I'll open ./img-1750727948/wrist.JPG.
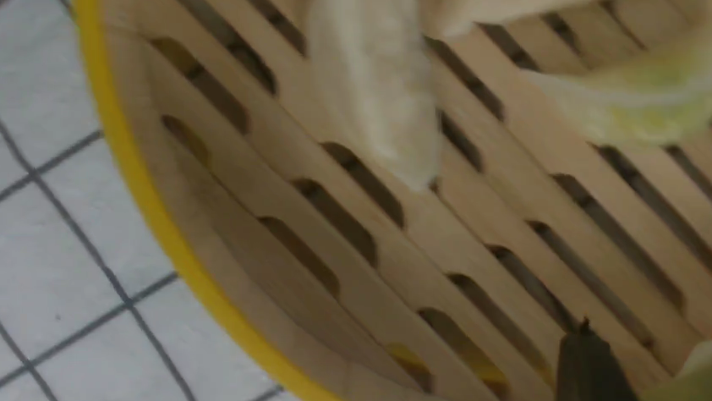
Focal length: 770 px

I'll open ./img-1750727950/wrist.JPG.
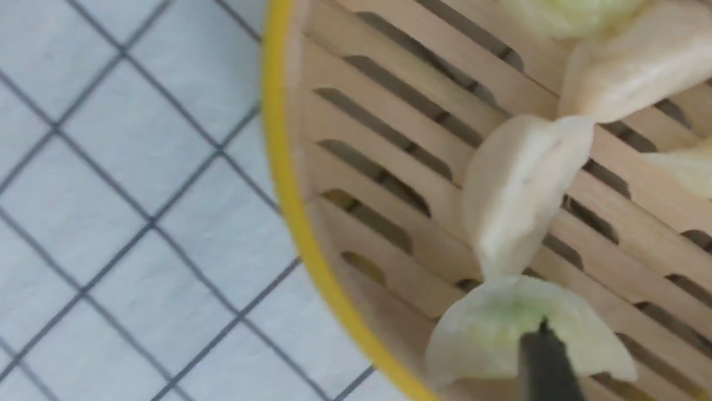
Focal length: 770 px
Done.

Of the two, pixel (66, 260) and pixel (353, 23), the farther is pixel (66, 260).
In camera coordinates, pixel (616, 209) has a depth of 25.0 centimetres.
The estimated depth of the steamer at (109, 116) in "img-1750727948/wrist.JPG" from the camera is 21.0 centimetres.
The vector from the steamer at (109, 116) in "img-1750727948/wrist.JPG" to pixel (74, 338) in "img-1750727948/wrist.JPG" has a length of 9.2 centimetres.
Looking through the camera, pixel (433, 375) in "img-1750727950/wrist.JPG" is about 23.6 centimetres away.
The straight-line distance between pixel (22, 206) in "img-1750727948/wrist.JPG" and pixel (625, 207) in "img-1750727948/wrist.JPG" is 19.3 centimetres.
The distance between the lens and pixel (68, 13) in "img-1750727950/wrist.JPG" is 27.4 centimetres.
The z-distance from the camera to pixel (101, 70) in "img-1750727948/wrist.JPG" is 21.1 centimetres.
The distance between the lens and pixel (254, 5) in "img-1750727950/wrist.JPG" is 26.2 centimetres.
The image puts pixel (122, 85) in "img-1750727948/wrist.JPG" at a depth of 21.6 centimetres.
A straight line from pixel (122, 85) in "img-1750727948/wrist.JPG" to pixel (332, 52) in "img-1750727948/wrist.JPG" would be 6.0 centimetres long.
